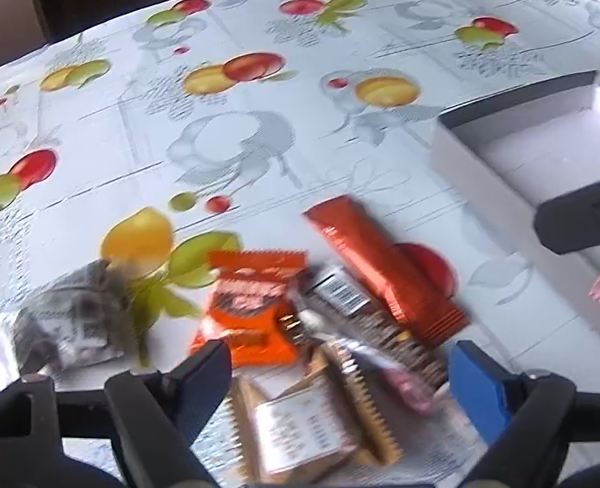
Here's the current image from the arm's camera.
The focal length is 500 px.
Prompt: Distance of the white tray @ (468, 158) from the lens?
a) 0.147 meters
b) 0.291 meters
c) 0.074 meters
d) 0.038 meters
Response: b

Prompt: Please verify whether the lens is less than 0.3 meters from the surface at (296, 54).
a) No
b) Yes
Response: a

